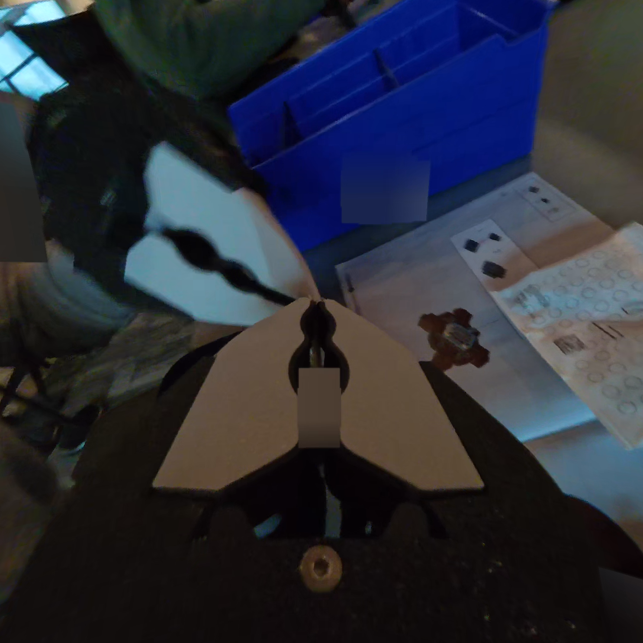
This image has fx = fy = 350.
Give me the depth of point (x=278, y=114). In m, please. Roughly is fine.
Maybe 0.44 meters.

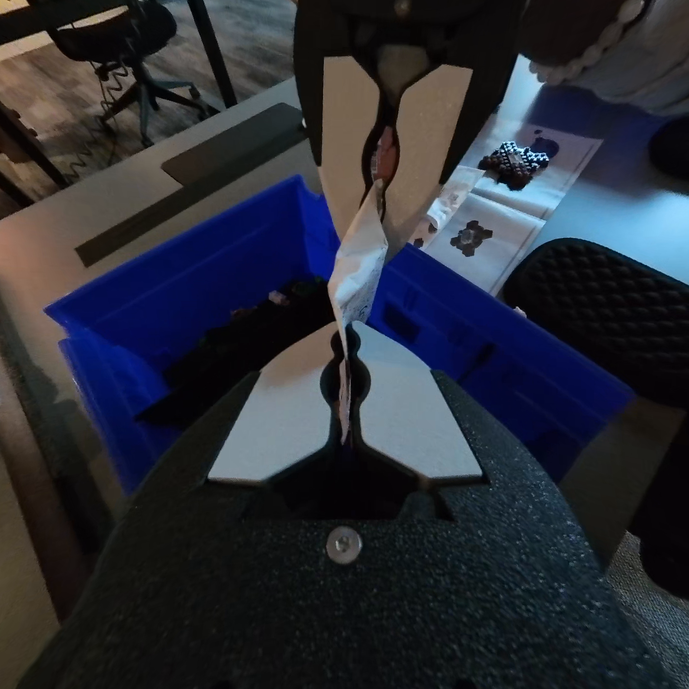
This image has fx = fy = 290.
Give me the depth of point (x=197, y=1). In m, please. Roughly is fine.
Maybe 1.38 meters.

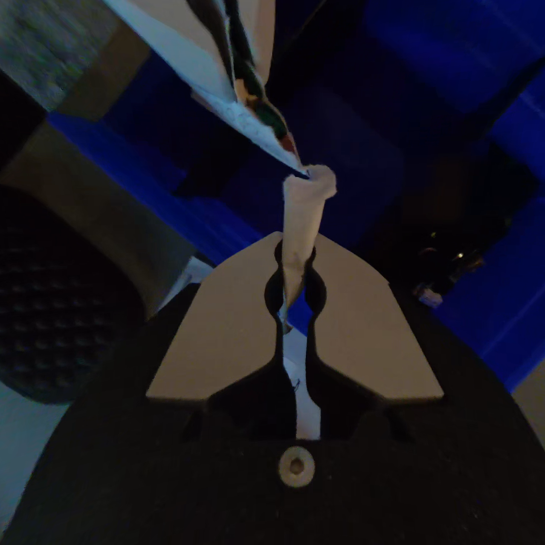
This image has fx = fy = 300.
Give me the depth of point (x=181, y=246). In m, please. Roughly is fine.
Maybe 0.27 meters.

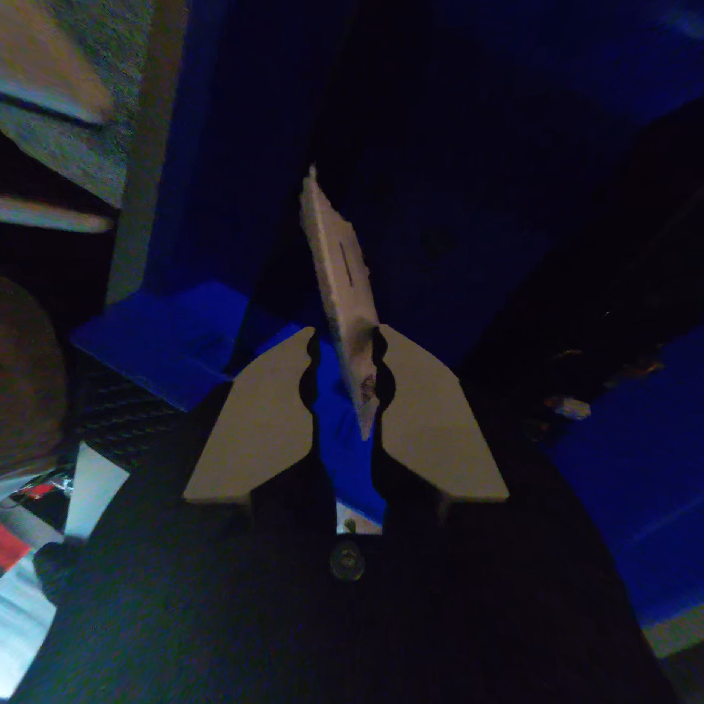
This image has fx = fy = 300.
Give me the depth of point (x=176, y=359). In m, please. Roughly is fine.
Maybe 0.15 meters.

